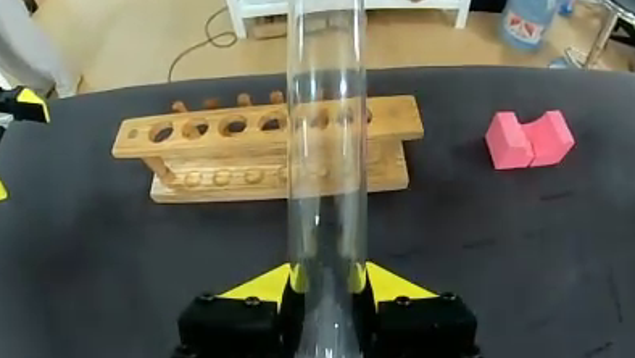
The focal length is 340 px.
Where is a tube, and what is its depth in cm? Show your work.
Pixel: (329, 16)
Opposite edges: (288, 218), (364, 217)
Span in the image = sqrt((364 - 288)^2 + (218 - 217)^2) = 76 px
Physical span ≈ 2.2 cm
Distance from the camera = focal length * physical span / span in the image = 340 * 2.2 / 76 = 9.8 cm
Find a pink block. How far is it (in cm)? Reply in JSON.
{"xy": [508, 142], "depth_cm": 28.2}
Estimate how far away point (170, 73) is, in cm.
154.7
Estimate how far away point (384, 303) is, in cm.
8.1
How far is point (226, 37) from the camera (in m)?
1.668
